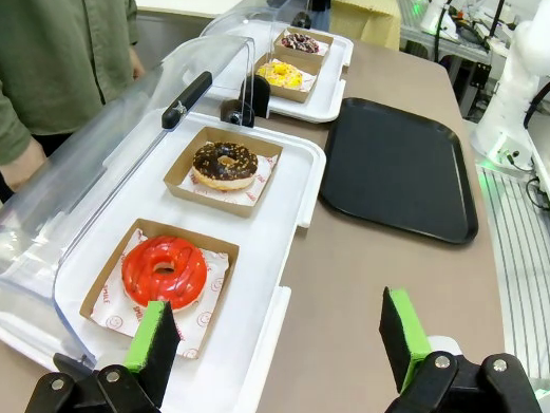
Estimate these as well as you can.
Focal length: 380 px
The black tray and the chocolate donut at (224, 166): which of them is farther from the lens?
the black tray

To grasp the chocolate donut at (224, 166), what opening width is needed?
9.4 cm

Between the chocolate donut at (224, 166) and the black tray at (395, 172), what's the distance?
32.1 cm

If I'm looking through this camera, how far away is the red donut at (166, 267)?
43.3 cm

